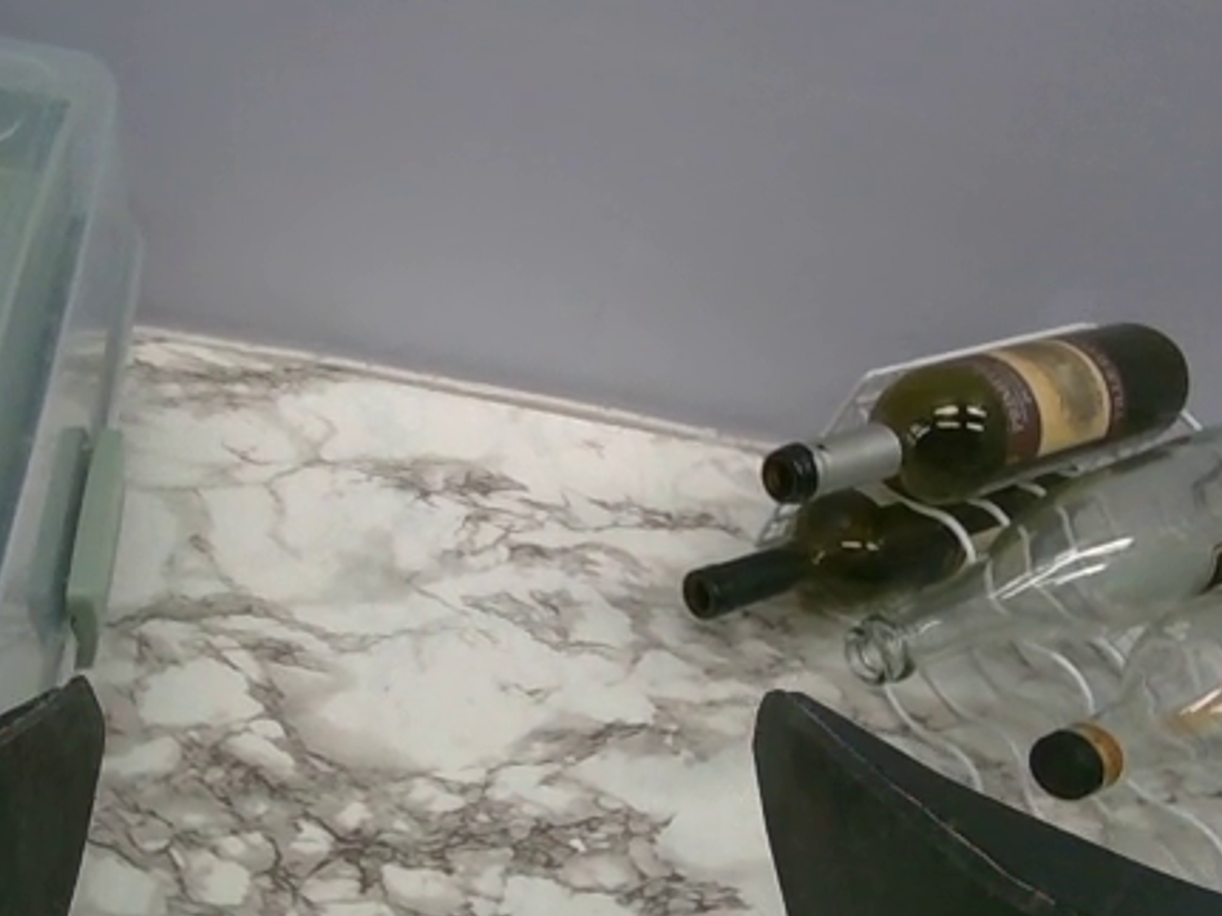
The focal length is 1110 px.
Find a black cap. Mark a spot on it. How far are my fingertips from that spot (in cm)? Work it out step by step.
Where the fingertips would meet: pixel (426, 716), depth ≈ 14.9 cm
Black cap: pixel (1070, 767), depth ≈ 45.6 cm
Ahead = object depth − fingertip depth = 45.6 − 14.9 = 30.7 cm
Right of the fingertips ≈ 25.2 cm
Down from the fingertips ≈ 6.0 cm
Distance = √(ahead² + right² + down²) = √(30.7² + 25.2² + 6.0²) = 40.2 cm
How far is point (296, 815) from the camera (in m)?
0.525
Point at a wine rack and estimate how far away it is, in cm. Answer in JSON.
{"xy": [1209, 823], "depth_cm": 65.9}
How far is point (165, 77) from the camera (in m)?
0.577
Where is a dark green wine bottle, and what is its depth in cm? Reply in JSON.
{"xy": [854, 545], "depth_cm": 62.7}
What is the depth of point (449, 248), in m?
0.660
